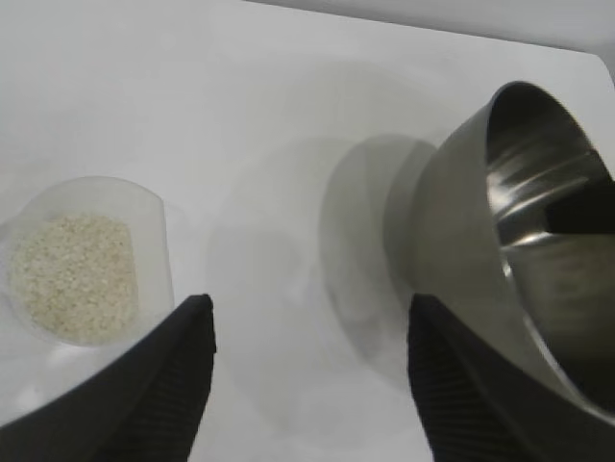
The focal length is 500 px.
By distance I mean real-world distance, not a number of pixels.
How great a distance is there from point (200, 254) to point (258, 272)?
4.1 cm

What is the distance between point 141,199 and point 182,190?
0.038 meters

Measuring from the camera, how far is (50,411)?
0.072 meters

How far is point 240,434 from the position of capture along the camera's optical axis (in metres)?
0.291

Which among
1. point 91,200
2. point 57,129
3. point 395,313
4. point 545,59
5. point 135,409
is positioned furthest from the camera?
point 545,59

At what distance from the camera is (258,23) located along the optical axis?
39.2cm

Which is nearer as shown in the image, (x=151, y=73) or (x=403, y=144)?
(x=151, y=73)

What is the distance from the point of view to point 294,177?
368mm

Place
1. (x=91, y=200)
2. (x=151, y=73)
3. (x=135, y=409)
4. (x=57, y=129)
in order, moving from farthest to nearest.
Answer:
(x=151, y=73) → (x=57, y=129) → (x=91, y=200) → (x=135, y=409)

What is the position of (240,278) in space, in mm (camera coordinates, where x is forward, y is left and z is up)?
(320, 47, -39)

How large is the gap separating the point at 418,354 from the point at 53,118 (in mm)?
256

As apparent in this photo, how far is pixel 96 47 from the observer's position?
31.0 centimetres

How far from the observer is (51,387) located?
24.8 cm

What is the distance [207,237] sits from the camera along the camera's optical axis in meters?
0.316

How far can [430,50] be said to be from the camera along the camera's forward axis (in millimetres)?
510

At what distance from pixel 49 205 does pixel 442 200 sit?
228 millimetres

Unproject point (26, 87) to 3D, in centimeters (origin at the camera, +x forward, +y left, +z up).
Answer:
(28.0, 16.1, 7.3)

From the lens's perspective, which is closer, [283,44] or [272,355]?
[272,355]

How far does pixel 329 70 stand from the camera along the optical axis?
420 millimetres

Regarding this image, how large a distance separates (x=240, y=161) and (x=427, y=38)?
27.7 cm

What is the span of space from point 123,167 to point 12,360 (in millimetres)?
118

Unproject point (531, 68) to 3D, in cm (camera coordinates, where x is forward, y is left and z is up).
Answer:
(61.3, -26.7, 18.3)

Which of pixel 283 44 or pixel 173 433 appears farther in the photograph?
pixel 283 44
